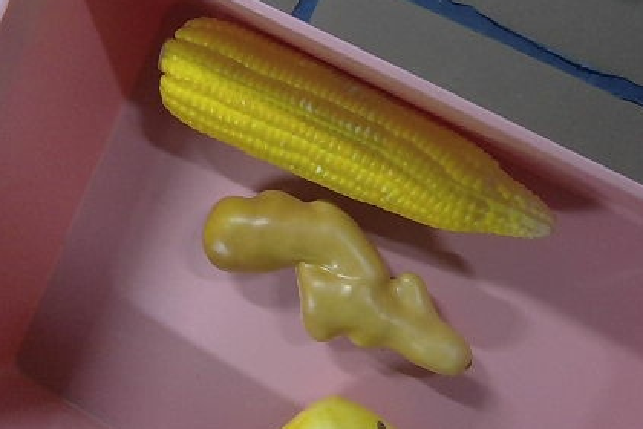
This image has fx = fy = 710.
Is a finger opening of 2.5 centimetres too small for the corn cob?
yes
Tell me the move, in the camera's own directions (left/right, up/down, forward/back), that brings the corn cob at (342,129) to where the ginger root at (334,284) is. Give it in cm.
0.3 centimetres to the left, 6.8 centimetres down, 2.3 centimetres forward
